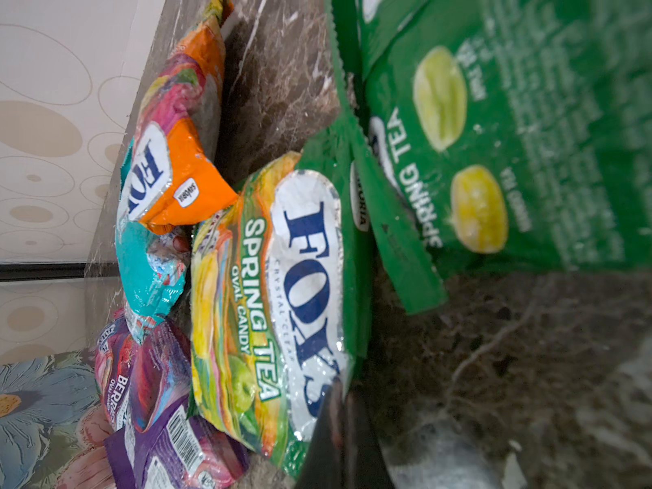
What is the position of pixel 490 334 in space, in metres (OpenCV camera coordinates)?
(0.051, 0.026, 0.081)

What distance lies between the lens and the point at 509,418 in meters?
0.077

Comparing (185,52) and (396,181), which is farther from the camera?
(185,52)

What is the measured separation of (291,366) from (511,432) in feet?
0.234

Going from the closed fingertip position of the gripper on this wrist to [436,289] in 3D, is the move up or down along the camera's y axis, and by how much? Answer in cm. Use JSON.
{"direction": "up", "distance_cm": 4.0}

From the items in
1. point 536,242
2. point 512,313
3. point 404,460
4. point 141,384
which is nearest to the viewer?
point 536,242

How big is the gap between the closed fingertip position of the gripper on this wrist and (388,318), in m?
0.032

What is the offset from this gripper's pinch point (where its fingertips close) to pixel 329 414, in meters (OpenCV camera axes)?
(-0.005, -0.005, -0.017)

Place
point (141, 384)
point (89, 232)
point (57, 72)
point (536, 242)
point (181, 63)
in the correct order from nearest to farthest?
1. point (536, 242)
2. point (181, 63)
3. point (141, 384)
4. point (57, 72)
5. point (89, 232)

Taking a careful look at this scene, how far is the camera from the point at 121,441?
0.277 meters

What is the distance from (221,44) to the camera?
182 mm

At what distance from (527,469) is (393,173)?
0.086 metres

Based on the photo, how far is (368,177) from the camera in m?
0.073

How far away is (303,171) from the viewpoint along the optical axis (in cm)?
10.2

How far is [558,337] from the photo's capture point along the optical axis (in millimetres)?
69

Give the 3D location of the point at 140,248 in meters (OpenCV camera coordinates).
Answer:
(-0.143, 0.003, 0.223)

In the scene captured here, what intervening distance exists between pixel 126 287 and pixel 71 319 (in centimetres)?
71.2

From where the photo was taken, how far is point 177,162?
14.3 centimetres

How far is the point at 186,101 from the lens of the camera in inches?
5.89

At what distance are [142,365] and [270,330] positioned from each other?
0.563ft

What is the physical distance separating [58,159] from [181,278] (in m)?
0.490

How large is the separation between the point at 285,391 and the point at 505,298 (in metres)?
0.081

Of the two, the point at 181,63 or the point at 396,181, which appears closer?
the point at 396,181

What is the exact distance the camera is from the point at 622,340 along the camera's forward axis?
61 mm

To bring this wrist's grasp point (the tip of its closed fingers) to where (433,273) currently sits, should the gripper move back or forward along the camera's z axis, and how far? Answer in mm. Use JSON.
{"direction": "back", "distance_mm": 32}

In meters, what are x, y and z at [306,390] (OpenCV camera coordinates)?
(-0.006, 0.048, 0.097)

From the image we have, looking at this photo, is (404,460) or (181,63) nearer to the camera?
(404,460)
